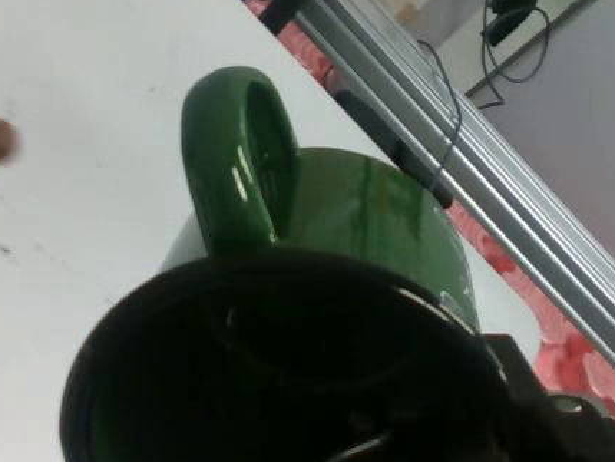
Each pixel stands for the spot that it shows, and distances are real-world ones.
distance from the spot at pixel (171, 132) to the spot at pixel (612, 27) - 60.0 centimeters
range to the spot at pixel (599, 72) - 100.3 centimeters
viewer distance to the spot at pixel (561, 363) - 108.7 centimeters
